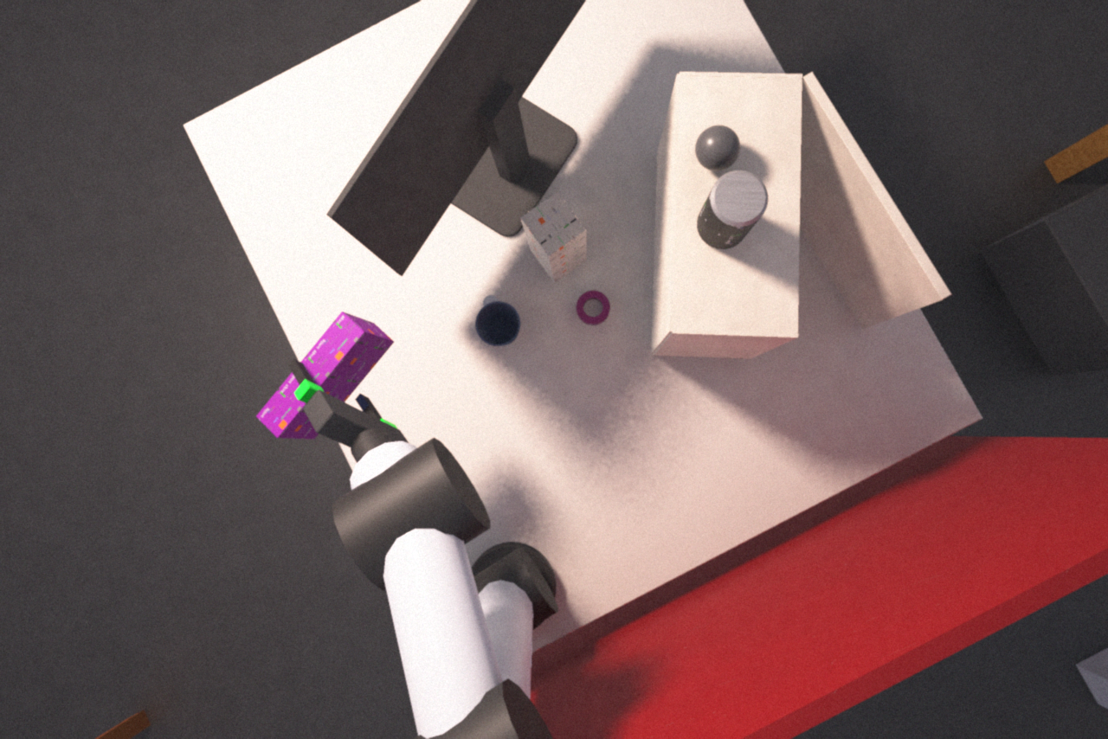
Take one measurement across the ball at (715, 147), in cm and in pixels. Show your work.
Real span ≈ 5.4 cm
Opposite edges: (695, 147), (739, 147)
Apparent span = 739 − 695 = 44 px
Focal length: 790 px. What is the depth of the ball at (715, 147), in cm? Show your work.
Distance = focal length × real span / apparent span = 790 × 5.4 / 44 = 97.0 cm
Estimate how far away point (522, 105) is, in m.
1.337
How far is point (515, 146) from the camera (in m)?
1.220
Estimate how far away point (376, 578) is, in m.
0.763
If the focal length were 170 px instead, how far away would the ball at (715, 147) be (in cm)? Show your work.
Distance = focal length × real span / apparent span = 170 × 5.4 / 44 = 20.9 cm
